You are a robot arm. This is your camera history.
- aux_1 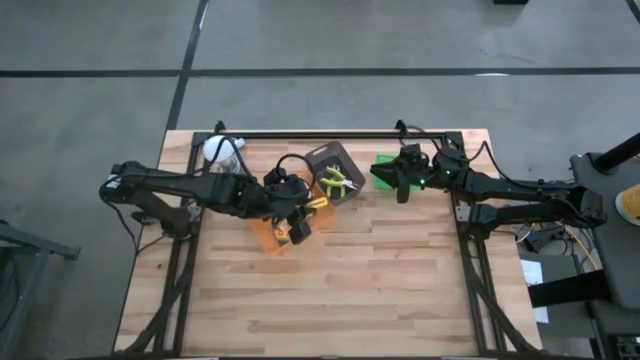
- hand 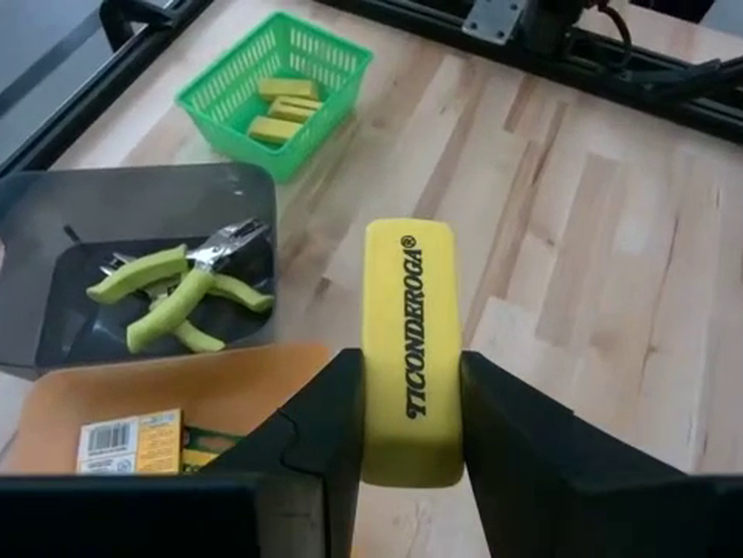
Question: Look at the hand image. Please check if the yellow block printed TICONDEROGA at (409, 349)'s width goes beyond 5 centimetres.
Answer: no

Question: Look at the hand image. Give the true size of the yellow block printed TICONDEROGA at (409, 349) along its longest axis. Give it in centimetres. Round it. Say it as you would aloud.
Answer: six centimetres

